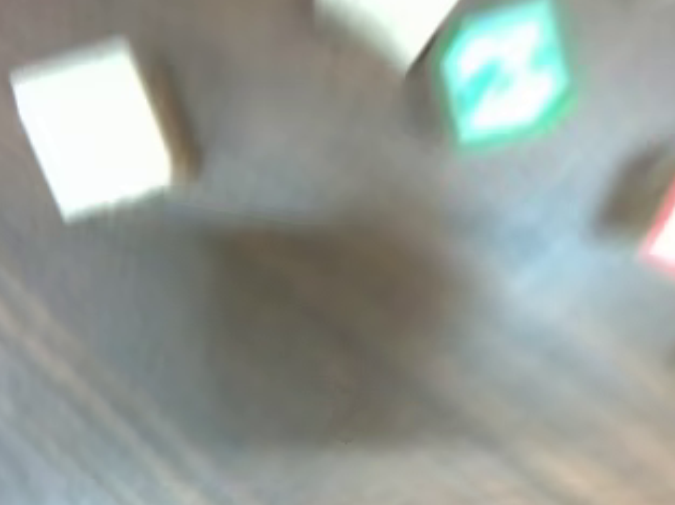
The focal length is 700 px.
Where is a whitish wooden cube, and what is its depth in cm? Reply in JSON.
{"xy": [98, 124], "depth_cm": 17.2}
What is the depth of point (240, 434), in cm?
22.1
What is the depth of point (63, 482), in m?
0.217
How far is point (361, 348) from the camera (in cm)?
22.1
